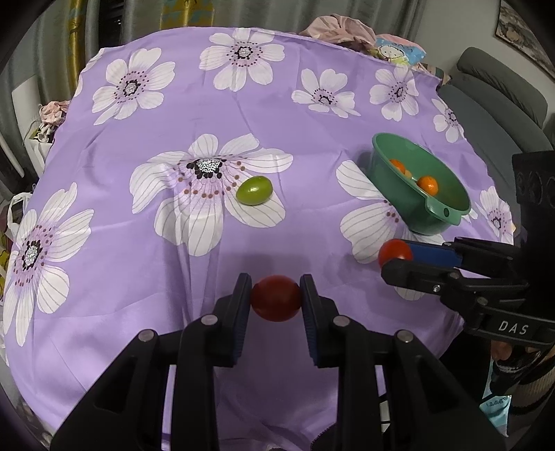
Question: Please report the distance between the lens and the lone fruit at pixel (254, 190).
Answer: 9.8 inches

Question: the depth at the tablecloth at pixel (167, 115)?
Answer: 15.2 inches

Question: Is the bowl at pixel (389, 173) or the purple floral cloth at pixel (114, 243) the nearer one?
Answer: The purple floral cloth

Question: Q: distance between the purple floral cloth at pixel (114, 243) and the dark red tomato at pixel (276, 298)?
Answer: 8.1 inches

